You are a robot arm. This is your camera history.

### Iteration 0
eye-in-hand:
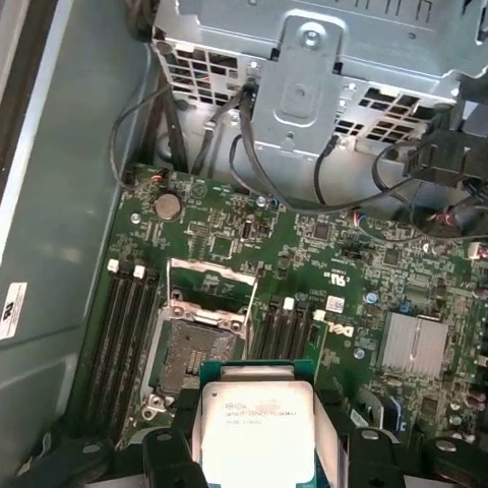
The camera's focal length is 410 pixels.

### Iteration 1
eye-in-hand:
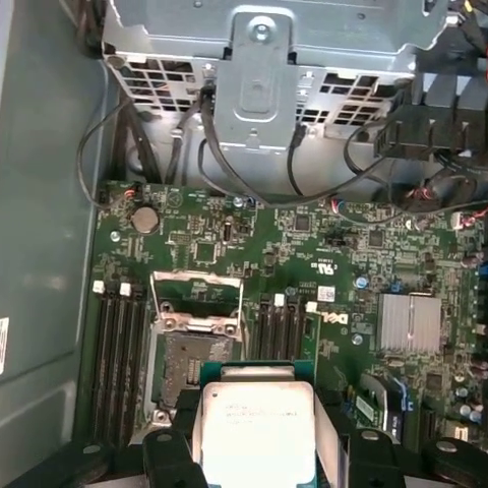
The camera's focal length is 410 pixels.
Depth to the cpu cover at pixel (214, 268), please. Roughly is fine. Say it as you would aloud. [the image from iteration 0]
twelve inches
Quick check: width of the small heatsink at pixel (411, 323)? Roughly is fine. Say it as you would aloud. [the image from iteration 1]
two inches
